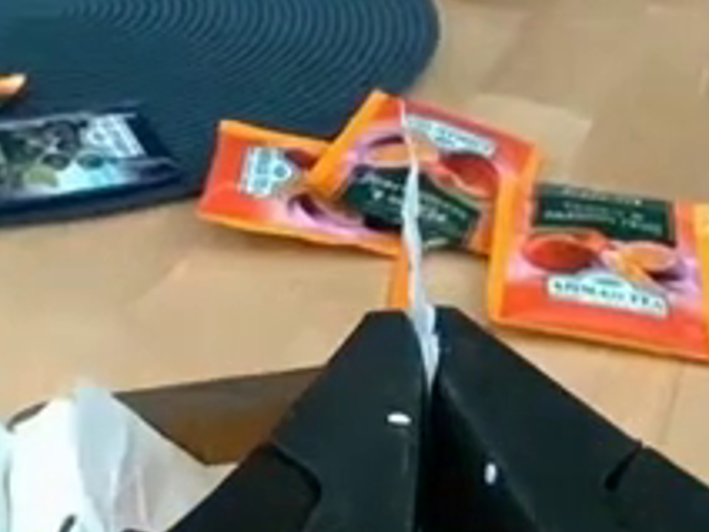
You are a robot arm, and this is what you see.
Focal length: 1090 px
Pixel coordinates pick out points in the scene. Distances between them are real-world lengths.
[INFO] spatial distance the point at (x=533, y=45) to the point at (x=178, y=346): 26.6 cm
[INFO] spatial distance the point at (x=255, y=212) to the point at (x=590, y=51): 21.5 cm
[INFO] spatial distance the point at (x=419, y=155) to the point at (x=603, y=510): 30.0 cm
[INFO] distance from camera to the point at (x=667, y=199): 37.0 cm
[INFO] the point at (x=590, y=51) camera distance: 48.2 cm
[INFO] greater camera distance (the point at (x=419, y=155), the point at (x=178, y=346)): the point at (x=419, y=155)
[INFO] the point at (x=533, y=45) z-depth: 48.7 cm
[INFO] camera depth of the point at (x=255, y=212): 33.4 cm
